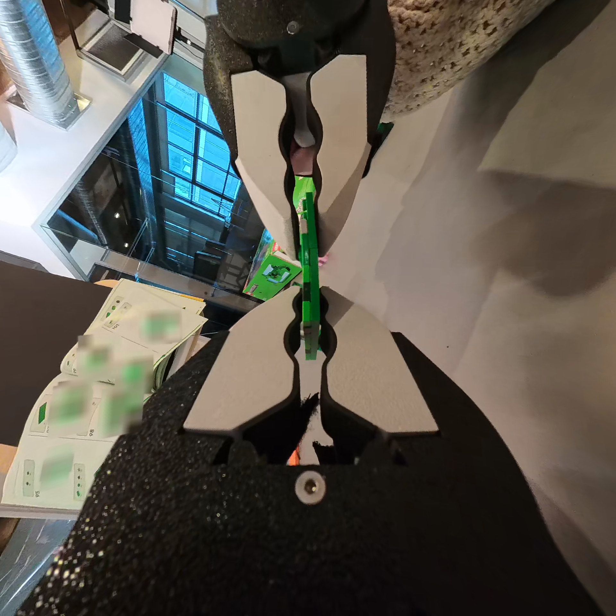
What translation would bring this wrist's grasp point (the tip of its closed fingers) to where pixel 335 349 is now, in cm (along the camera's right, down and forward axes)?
(0.9, 2.3, -5.5)

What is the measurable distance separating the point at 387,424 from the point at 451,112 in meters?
0.312

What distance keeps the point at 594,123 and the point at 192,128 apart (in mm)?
5292

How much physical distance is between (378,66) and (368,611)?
6.95 inches

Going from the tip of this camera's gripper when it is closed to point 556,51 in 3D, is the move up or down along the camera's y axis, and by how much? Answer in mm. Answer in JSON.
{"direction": "up", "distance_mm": 158}

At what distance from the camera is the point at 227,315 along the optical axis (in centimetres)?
413.6

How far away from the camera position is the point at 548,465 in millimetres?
107

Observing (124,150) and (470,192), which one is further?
(124,150)

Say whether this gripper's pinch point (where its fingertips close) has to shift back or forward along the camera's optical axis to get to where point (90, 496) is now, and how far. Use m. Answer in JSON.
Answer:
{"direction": "back", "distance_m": 0.093}

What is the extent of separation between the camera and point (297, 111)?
5.84 inches

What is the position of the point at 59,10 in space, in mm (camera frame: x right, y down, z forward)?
(-2530, -3029, 2628)

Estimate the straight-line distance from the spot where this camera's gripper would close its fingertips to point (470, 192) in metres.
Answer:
0.154

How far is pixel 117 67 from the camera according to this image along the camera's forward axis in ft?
9.421

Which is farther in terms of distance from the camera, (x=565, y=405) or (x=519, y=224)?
(x=519, y=224)

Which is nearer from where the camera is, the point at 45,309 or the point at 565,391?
the point at 565,391

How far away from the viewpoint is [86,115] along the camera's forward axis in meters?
2.629

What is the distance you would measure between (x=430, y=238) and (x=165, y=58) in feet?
15.553

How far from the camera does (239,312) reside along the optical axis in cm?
414.2

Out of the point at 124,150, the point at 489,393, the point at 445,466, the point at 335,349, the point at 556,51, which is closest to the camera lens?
the point at 445,466

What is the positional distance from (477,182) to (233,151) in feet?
0.579

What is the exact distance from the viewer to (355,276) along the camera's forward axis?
1.039 ft

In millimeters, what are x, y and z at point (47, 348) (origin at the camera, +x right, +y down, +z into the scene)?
(-457, 71, 454)

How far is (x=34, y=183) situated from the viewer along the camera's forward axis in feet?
7.454

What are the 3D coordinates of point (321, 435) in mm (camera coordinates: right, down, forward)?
(14, 131, 266)

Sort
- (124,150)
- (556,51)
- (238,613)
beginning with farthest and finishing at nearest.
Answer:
(124,150) → (556,51) → (238,613)

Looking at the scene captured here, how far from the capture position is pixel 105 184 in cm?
376.5

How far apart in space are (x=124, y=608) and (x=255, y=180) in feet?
0.441
